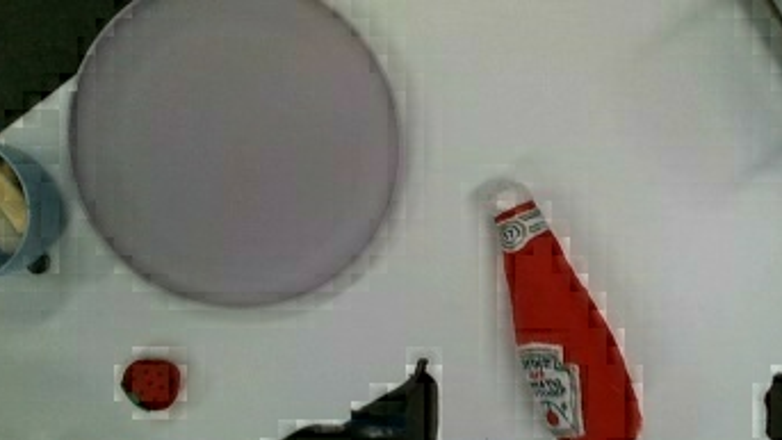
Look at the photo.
Query: Teleop here, how wide is the small red fruit at pixel (151, 377) so I can set the jaws? (Unit: millimetres)
Result: 41 mm.
Query: depth from camera for the small red fruit at pixel (151, 377)
(Unit: millimetres)
Result: 523 mm.
